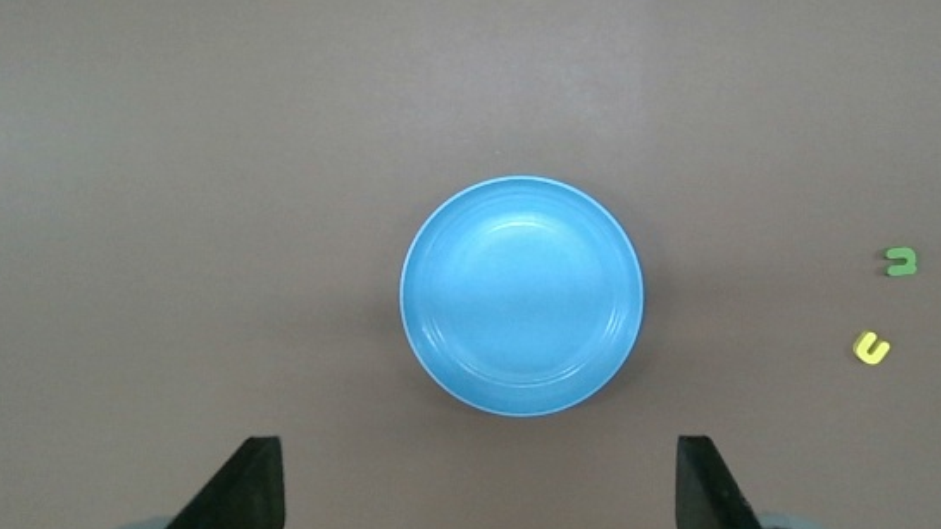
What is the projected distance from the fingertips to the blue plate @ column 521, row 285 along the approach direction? 39.5 cm
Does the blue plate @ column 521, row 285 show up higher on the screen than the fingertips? yes
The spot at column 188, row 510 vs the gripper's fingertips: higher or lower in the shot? lower
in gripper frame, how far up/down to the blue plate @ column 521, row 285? down 4.5 cm
